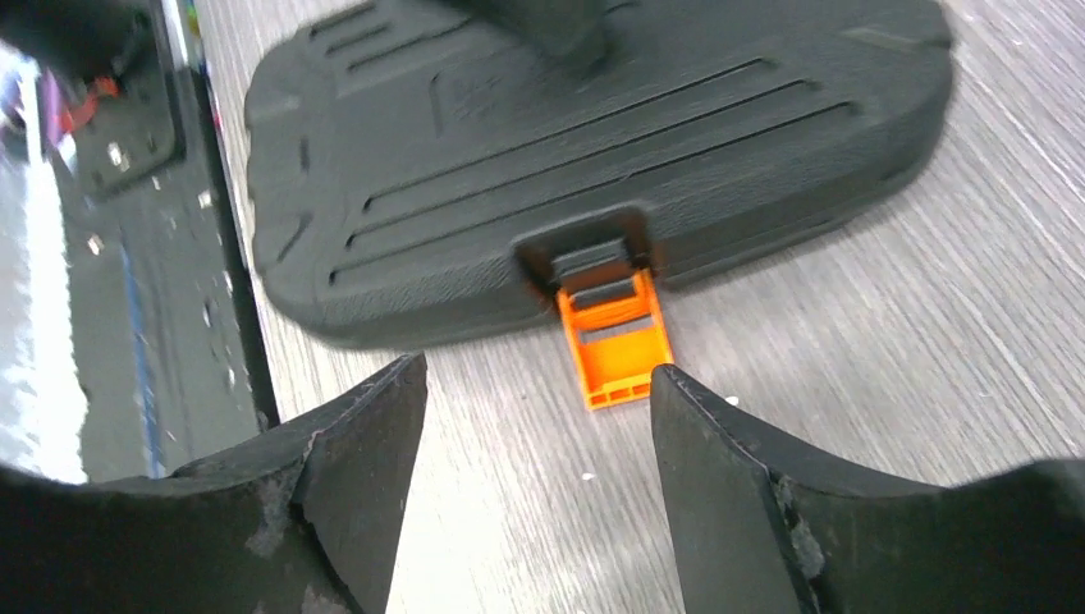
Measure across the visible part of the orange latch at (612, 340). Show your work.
True size: about 3.5 cm
Endpoints: (572, 351), (664, 328)
Size in the image = sqrt((664 - 572)^2 + (351 - 328)^2) = 95 px
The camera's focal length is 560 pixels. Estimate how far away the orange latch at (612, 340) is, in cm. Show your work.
Depth = focal length * true size / size in the image = 560 * 3.5 / 95 = 20.6 cm
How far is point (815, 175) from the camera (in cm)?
15.9
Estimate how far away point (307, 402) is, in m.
0.26
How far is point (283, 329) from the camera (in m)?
0.27
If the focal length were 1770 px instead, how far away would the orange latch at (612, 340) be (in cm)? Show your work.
Depth = focal length * true size / size in the image = 1770 * 3.5 / 95 = 65.2 cm
